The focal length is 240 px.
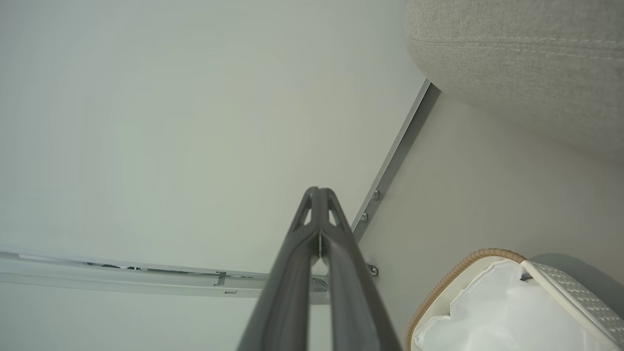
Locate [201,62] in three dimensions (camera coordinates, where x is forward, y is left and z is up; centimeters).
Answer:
(51.2, 23.9, 24.6)

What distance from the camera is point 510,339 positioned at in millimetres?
352

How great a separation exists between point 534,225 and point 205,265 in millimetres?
879

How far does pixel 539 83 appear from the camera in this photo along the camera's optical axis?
0.167 m

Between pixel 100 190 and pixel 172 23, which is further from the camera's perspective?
pixel 100 190

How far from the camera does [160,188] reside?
25.08 inches

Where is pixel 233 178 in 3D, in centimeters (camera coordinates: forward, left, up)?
(66.7, 21.7, -0.9)

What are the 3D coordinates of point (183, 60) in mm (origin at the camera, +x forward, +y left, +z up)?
(503, 274, 246)

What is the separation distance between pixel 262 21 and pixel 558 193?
625mm

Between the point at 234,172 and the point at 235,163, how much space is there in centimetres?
2.9

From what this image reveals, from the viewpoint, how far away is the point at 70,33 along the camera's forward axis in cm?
43.5

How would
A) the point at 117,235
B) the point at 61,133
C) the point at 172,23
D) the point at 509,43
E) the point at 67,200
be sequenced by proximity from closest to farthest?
the point at 509,43 → the point at 172,23 → the point at 61,133 → the point at 67,200 → the point at 117,235

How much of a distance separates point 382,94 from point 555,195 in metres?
0.401

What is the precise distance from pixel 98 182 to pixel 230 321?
0.515 m

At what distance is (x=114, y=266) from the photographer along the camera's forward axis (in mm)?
729

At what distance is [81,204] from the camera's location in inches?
24.41

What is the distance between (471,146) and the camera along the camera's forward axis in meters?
0.537

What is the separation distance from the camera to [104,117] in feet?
1.715

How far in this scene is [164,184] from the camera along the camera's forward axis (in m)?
0.634

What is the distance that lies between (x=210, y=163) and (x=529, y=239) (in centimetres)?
69.6

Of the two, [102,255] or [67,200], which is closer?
[67,200]

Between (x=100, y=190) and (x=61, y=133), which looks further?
(x=100, y=190)

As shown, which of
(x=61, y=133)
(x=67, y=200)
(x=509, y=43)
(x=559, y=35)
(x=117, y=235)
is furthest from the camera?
(x=117, y=235)
